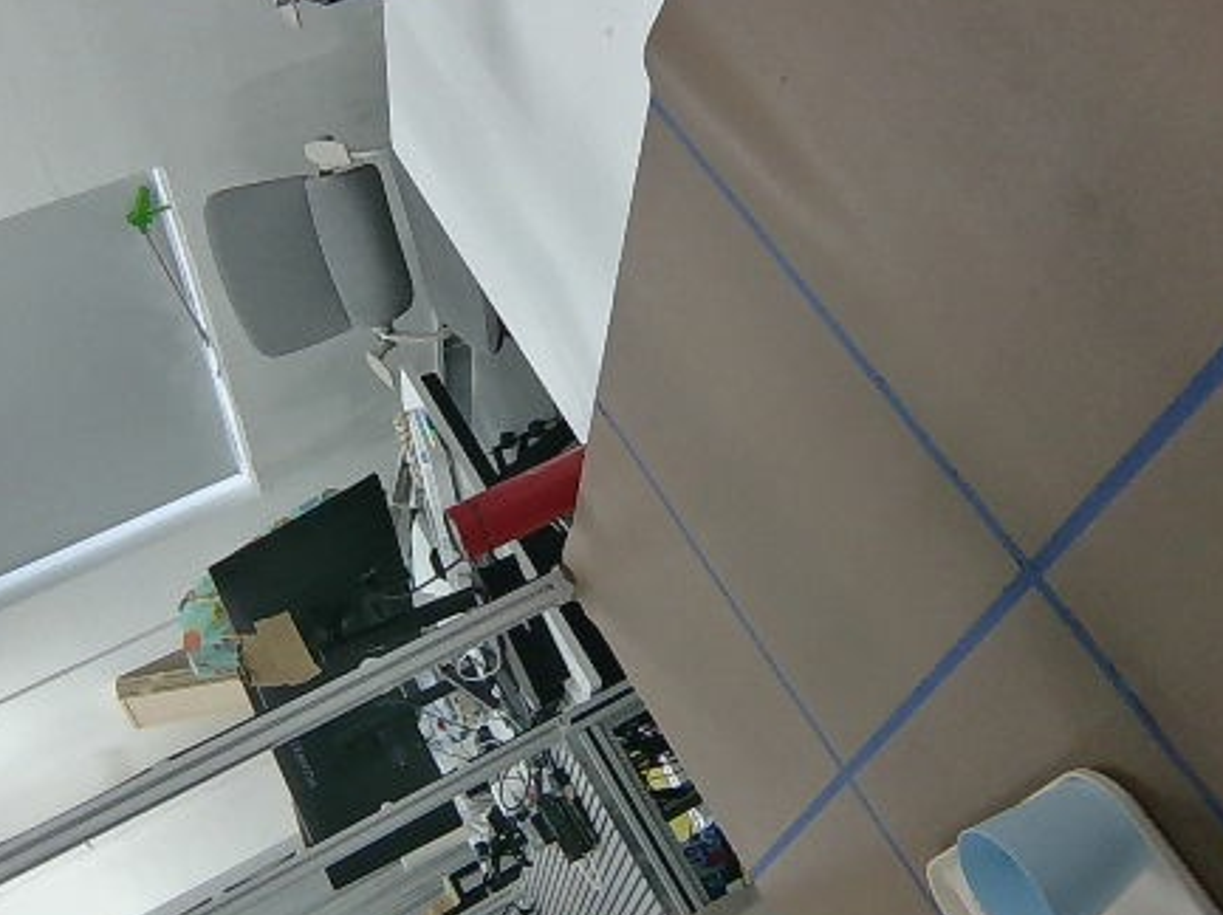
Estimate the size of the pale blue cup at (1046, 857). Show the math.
True span ≈ 9.8 cm
Opposite edges: (990, 914), (1110, 794)
Span in pixels = sqrt((1110 - 990)^2 + (914 - 794)^2) = 170 px
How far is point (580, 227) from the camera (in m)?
1.373
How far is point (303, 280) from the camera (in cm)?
318.9
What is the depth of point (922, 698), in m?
0.892
